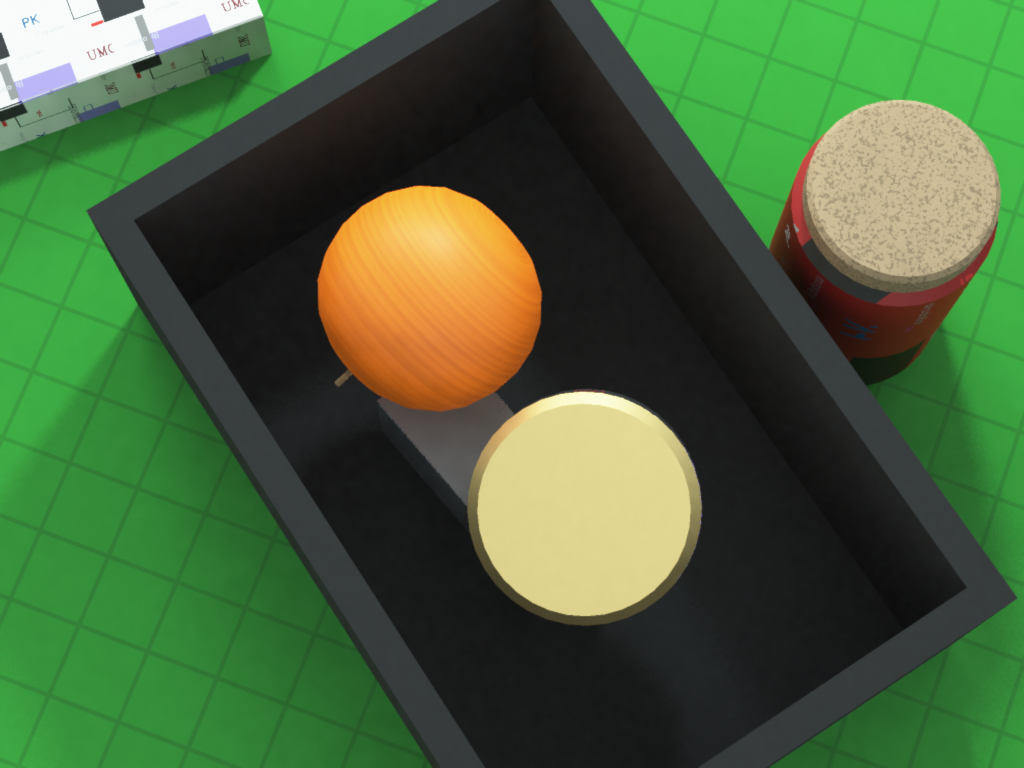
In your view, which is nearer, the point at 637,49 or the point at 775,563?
the point at 775,563

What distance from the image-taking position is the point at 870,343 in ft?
2.782

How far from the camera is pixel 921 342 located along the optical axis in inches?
34.32

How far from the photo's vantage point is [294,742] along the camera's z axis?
880 mm

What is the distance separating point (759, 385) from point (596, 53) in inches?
5.85

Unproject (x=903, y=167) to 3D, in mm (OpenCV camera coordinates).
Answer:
(140, -77, 792)

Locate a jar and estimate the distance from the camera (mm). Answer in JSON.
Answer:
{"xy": [888, 229], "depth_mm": 786}

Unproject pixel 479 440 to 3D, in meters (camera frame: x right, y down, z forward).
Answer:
(-0.012, 0.022, 0.854)

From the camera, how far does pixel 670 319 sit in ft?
3.023

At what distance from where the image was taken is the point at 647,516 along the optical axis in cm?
80.0

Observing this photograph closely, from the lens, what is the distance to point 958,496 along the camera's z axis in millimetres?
906

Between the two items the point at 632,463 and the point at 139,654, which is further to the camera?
the point at 139,654

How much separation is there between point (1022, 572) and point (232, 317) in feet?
1.113

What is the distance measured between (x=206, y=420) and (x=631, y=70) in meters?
0.232

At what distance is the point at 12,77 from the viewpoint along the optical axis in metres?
0.908

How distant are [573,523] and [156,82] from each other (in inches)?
11.06

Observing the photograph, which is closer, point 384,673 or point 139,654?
point 384,673

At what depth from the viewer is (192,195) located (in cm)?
82.0
